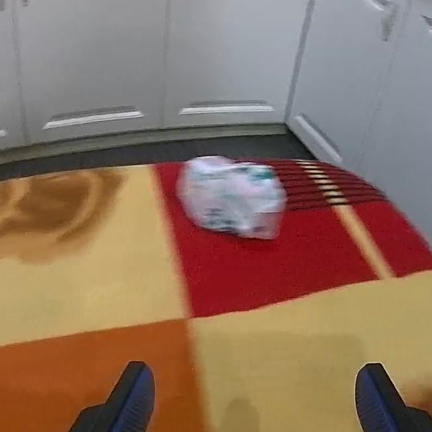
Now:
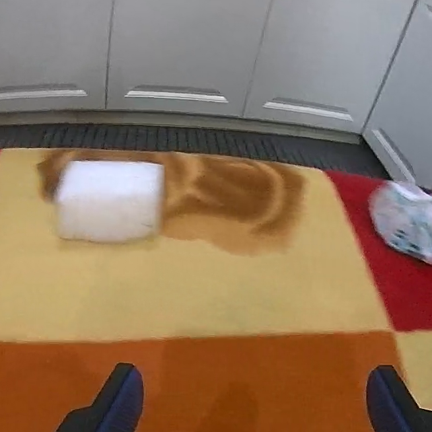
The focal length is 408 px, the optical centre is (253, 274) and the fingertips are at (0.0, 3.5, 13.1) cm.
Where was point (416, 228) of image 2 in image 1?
[224, 202]
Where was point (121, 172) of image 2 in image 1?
out of view
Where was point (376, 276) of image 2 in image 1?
[181, 261]
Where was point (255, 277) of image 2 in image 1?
[49, 284]
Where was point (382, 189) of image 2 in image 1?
[186, 169]
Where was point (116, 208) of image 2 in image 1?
out of view
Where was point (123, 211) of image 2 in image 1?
out of view
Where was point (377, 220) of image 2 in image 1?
[184, 203]
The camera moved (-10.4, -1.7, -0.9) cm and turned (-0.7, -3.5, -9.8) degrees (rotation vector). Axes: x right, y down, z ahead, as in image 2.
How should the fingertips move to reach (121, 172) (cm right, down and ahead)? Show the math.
Match in image 1: out of view, so can't triangulate
Depth: about 21.7 cm
Right of the camera: about -7.5 cm
Down from the camera: about -5.8 cm
From the fingertips = (right, down, depth) - fingertips = (-7.5, -5.8, 21.7) - (0.0, 3.5, 13.1) = (-7.5, -9.3, 8.6) cm
Is that point where the fingertips would close? no
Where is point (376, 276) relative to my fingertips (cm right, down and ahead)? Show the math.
Match in image 1: (181, 261)
Lens distortion: small
Without the rotation = (181, 261) rotated by (0.7, 3.5, 9.8) degrees = (210, 246)
Parallax in x = 210 - 376 = -166 px
Pixels from centre = 210 - 253 = -43 px
Depth = (focal length * move right - pixels from centre * move ahead) / parallax = (408 * (-10.4) - (-43) * (-0.9)) / (-166) = (-4243.2 - 38.7) / (-166) = -4281.9 / (-166) = 25.8 cm
Right of the camera: about 8.0 cm
Down from the camera: about 0.1 cm
From the fingertips = (right, down, depth) - fingertips = (8.0, 0.1, 25.8) - (0.0, 3.5, 13.1) = (8.0, -3.4, 12.7) cm
Is that point where the fingertips would close? no
